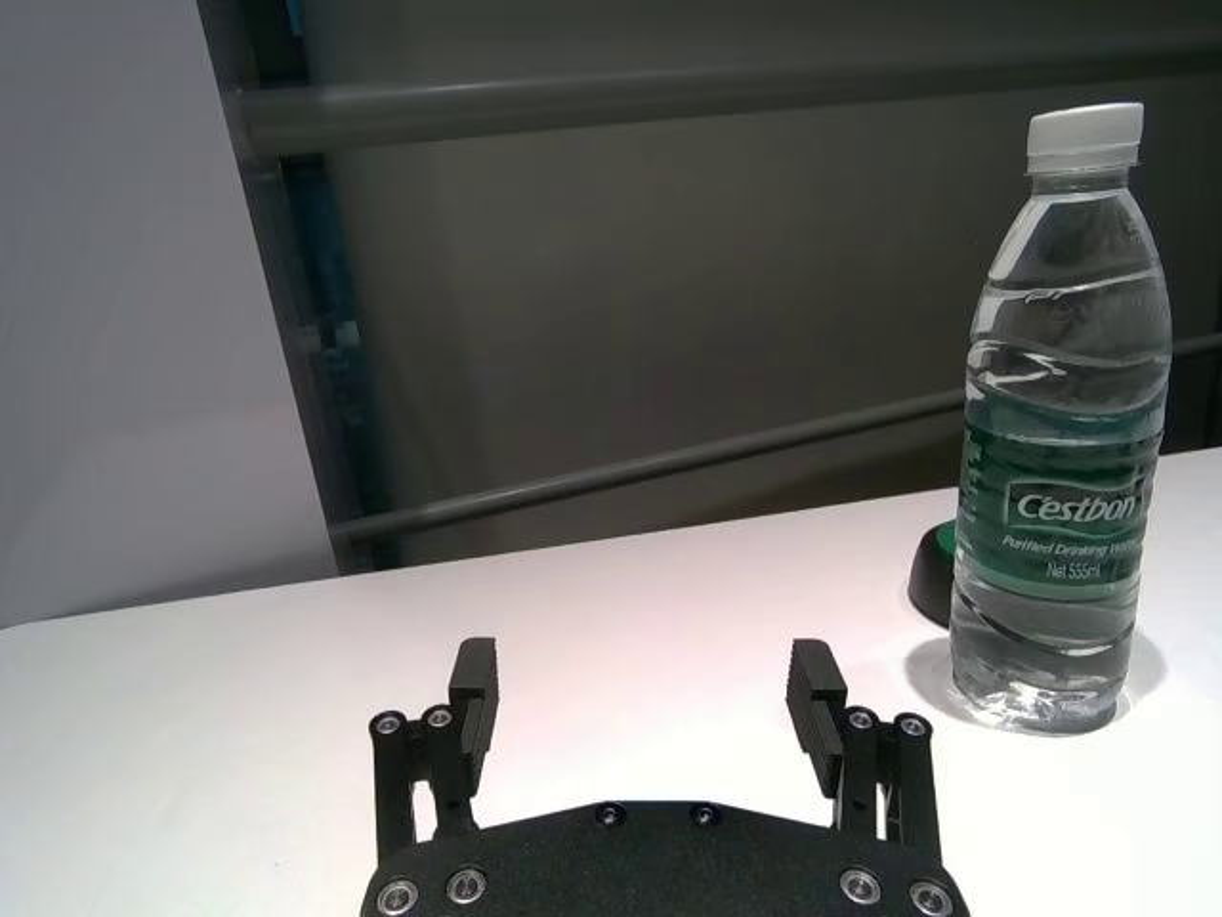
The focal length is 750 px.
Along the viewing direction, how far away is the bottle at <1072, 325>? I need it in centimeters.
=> 24.5 centimeters
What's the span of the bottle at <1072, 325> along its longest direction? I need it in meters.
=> 0.227 meters
